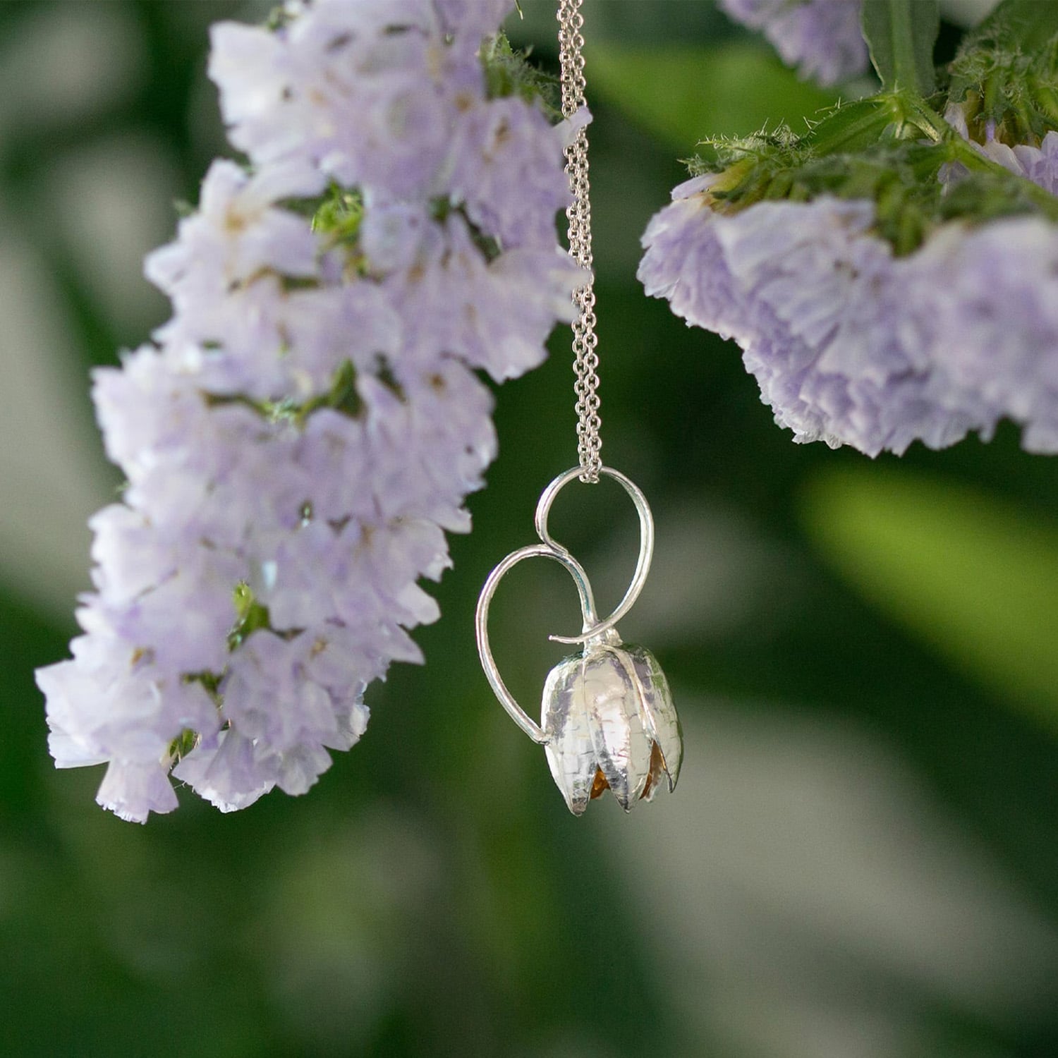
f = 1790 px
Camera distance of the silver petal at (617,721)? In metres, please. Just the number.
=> 0.162
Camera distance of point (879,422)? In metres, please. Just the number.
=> 0.148
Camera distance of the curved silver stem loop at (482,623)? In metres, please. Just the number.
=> 0.176
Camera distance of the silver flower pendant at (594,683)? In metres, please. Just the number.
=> 0.165
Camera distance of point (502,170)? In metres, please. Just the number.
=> 0.136
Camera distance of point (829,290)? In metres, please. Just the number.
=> 0.139
